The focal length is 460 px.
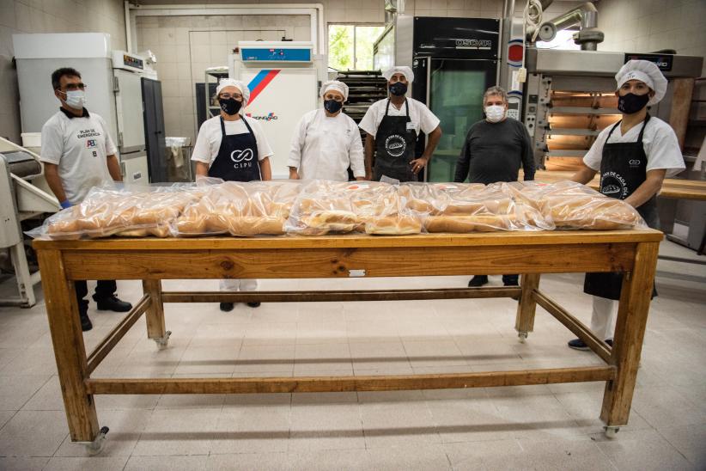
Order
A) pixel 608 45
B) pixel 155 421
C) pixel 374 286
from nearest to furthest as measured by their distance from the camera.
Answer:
1. pixel 155 421
2. pixel 374 286
3. pixel 608 45

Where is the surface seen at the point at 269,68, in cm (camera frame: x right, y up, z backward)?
(-78, 156, -429)

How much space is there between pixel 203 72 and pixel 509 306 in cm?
655

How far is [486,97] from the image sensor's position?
3.26 meters

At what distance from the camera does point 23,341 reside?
2689mm

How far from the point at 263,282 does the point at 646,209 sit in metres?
2.73

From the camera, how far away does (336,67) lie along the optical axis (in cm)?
793

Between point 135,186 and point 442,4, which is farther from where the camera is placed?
point 442,4

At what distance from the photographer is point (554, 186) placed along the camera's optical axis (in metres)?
1.98

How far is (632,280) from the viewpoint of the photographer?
172 centimetres

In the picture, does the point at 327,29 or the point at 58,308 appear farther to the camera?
the point at 327,29

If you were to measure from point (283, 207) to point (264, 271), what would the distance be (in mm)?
257

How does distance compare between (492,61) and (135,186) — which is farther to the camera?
(492,61)

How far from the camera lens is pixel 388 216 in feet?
5.36

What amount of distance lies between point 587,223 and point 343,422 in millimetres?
1267

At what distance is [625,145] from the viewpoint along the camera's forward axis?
236 cm

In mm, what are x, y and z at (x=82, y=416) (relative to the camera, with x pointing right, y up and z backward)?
(-1018, -681, -1731)

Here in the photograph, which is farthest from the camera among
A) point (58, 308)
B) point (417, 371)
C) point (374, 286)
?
point (374, 286)

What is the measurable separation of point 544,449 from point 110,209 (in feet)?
6.13

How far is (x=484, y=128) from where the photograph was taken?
3.35 metres

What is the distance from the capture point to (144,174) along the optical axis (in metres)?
5.68

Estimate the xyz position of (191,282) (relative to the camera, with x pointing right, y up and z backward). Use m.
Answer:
(-1.34, -0.39, -3.80)

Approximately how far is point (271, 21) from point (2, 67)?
407cm
